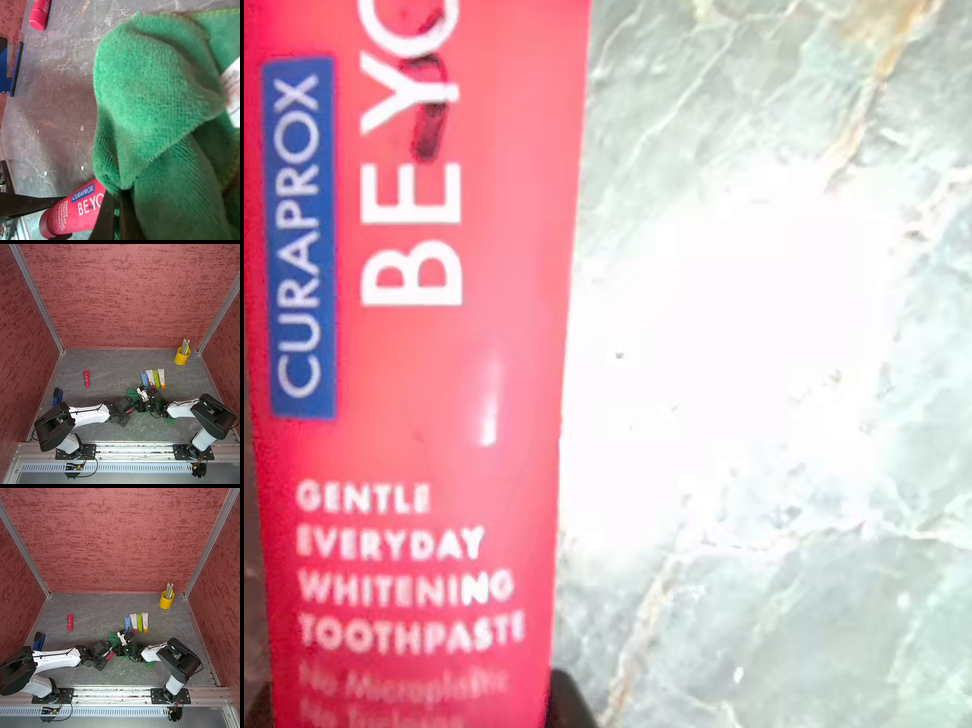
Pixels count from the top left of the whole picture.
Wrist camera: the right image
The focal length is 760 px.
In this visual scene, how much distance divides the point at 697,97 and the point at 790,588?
0.205 feet

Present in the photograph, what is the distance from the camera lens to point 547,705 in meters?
0.09

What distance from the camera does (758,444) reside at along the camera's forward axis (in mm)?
110

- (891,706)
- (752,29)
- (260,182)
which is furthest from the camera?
(891,706)

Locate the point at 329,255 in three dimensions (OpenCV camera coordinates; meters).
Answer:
(-0.026, -0.009, 0.067)

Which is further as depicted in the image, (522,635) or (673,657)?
(673,657)

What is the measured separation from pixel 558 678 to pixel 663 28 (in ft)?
0.24

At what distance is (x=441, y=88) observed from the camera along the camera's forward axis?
68 mm

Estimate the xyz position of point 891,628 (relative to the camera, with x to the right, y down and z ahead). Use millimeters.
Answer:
(36, 33, 122)

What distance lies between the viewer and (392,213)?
0.07 metres

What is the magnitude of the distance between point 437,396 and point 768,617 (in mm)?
64

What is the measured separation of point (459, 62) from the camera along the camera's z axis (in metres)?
0.07

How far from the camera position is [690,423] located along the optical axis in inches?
4.16

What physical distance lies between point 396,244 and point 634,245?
3.8cm

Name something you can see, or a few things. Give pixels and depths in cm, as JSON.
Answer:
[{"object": "toothpaste tube", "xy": [400, 310], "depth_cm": 6.8}]

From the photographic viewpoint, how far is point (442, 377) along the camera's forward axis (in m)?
0.07

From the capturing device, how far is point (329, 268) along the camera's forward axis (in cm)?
6.7

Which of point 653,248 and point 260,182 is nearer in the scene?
point 260,182
